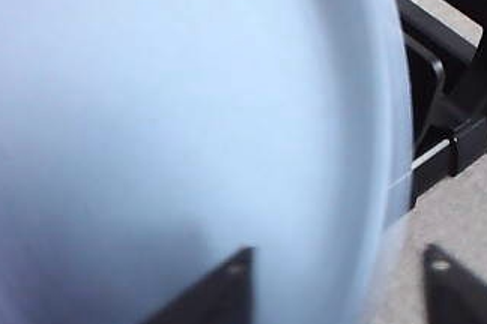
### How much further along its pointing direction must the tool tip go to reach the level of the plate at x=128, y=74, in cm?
5.1 cm forward.

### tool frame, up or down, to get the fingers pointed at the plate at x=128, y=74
Go up.

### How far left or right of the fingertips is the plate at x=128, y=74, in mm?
53 mm to the left, approximately.

